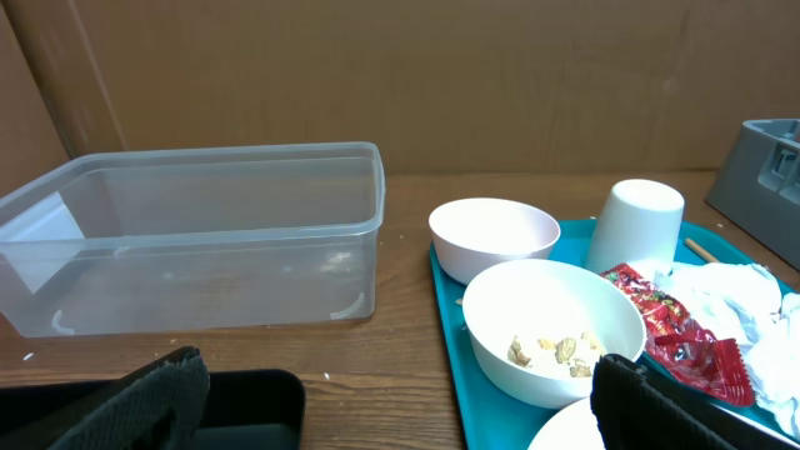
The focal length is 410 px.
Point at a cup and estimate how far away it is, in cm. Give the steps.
Pixel: (634, 238)
Endpoints: (628, 263), (649, 180)
Size in pixels = √((649 - 628)² + (263 - 180)²) = 86 px
Actual size ≈ 7.8 cm
Depth = focal length × actual size / size in pixels = 410 × 7.8 / 86 = 37.2 cm
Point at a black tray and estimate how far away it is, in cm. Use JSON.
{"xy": [256, 398], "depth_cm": 25.5}
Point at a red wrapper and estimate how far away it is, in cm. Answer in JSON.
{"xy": [701, 360], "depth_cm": 26.3}
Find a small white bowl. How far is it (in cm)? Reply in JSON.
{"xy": [490, 231], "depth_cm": 42.3}
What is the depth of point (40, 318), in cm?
32.3
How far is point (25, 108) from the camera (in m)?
0.54
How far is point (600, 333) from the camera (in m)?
0.29
